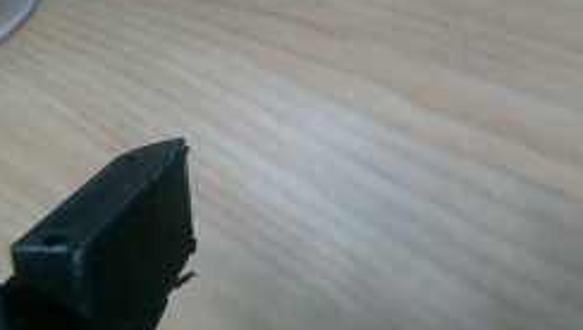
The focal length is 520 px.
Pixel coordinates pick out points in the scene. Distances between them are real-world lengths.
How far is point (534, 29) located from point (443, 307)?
0.105m

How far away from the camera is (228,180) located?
0.517 ft

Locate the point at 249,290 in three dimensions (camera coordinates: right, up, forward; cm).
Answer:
(-1.0, -3.2, 13.6)

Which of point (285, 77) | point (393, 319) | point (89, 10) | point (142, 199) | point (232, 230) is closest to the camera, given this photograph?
point (142, 199)

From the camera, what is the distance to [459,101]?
0.158 meters

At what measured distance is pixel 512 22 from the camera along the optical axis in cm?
17.4

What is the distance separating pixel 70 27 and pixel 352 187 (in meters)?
0.145

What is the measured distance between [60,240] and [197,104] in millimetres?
116

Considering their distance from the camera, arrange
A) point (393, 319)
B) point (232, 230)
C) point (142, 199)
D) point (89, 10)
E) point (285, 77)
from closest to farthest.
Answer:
1. point (142, 199)
2. point (393, 319)
3. point (232, 230)
4. point (285, 77)
5. point (89, 10)

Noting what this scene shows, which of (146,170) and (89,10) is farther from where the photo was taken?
(89,10)

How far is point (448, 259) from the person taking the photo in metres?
0.129

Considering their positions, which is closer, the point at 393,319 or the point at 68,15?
the point at 393,319

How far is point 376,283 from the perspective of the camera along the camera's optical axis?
0.425 ft

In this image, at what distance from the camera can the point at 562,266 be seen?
0.122 metres

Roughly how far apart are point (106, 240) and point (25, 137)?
0.134m

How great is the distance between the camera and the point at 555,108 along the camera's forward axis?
5.87 inches

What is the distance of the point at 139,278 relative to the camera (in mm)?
80

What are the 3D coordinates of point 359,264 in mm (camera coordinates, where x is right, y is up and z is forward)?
(18, -25, 133)

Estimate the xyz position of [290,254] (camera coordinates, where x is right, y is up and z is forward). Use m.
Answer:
(0.000, -0.024, 0.139)

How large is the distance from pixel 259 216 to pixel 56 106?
94 mm

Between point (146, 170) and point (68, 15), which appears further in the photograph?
point (68, 15)

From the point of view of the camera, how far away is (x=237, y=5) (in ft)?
0.686
